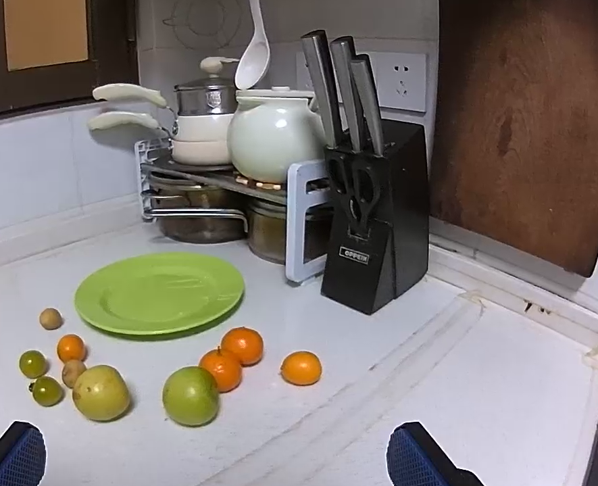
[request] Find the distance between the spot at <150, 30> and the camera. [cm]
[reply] The depth is 72.8 cm.
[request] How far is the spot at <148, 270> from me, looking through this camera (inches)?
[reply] Roughly 22.8 in from the viewpoint.
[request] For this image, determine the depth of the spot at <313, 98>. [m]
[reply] Its depth is about 0.533 m.
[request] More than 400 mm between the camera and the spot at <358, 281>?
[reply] Yes.
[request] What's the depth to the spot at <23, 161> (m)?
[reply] It's roughly 0.602 m from the lens.
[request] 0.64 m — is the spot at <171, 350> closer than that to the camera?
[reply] Yes.
